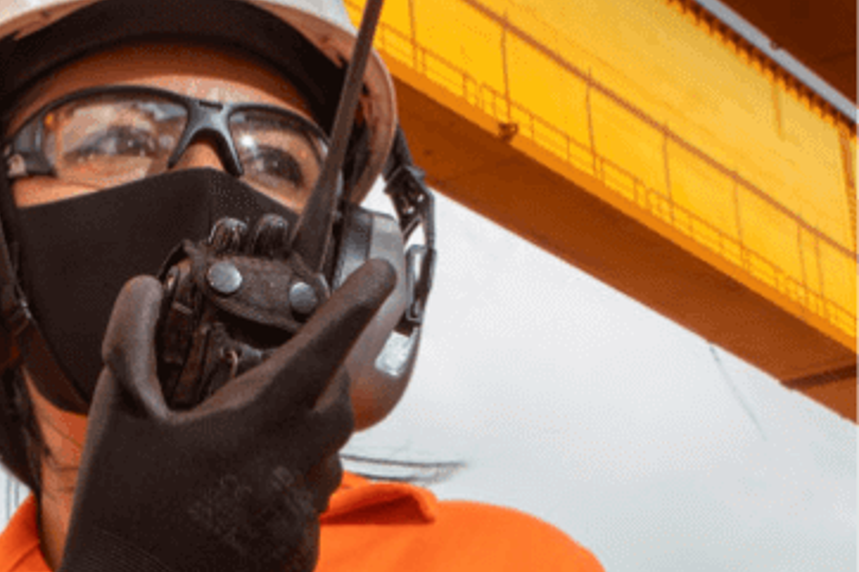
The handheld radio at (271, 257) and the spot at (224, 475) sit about twelve centimetres from each other.
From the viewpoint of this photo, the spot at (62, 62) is one hundred thirty-four centimetres away.
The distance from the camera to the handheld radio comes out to one hundred seven centimetres.
